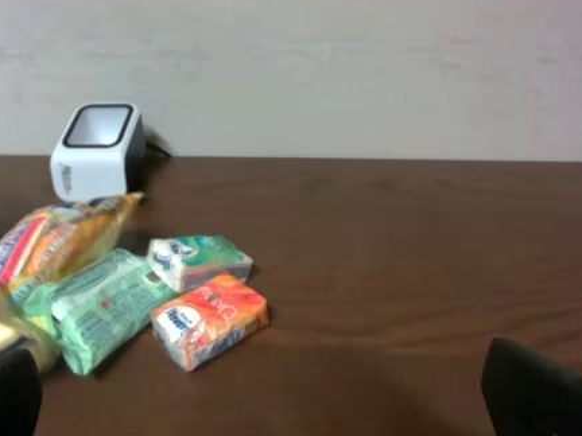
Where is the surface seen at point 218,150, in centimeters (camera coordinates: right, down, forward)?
(-10.3, -9.6, 61.4)

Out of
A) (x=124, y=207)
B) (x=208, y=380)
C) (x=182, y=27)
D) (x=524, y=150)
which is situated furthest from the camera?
(x=524, y=150)

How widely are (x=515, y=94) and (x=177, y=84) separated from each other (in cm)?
43.2

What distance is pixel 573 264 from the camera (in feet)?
1.328

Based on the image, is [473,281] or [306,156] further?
[306,156]

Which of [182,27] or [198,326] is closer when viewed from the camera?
[198,326]

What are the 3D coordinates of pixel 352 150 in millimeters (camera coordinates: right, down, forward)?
(82, -93, 612)

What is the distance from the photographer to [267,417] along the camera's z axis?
10.37 inches

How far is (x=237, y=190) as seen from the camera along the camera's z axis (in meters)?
0.524

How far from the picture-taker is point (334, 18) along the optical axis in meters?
0.532

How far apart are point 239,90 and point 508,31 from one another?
33.0 centimetres

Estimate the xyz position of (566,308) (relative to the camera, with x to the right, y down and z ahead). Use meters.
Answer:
(0.212, 0.071, 0.355)

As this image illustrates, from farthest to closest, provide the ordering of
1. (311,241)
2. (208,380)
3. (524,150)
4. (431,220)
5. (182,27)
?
1. (524,150)
2. (182,27)
3. (431,220)
4. (311,241)
5. (208,380)

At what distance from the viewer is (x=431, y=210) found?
486mm

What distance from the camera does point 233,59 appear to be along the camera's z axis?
0.555m

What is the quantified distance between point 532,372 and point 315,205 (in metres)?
0.415

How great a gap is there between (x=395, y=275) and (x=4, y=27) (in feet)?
1.868

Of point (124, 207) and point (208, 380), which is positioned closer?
point (208, 380)

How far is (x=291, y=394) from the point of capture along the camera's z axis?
0.914 feet

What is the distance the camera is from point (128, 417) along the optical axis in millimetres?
259

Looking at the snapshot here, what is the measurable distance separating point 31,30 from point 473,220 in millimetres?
582

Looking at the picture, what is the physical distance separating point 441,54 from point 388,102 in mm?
81

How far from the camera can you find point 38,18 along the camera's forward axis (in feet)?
1.743
